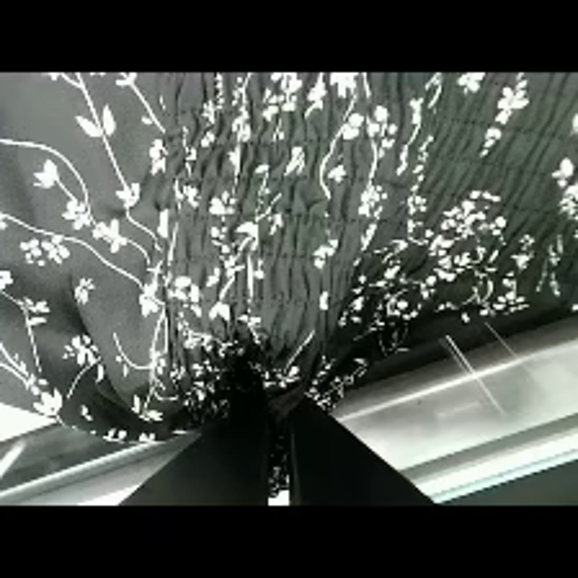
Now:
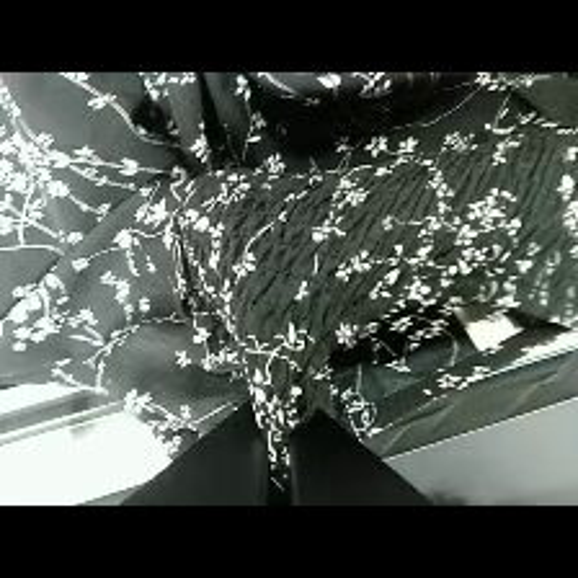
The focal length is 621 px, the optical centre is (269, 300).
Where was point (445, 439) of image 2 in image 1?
out of view
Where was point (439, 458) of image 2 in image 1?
out of view
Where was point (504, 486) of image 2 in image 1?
out of view
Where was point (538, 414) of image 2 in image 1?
out of view
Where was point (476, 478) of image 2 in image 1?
out of view
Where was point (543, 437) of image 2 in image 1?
out of view
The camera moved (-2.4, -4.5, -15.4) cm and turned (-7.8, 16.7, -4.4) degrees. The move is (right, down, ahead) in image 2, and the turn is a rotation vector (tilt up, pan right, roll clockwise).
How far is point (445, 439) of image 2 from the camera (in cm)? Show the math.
In image 1: out of view, so can't triangulate
Depth by eye ≈ 37.2 cm
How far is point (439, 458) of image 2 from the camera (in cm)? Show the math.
In image 1: out of view, so can't triangulate
Depth by eye ≈ 37.8 cm
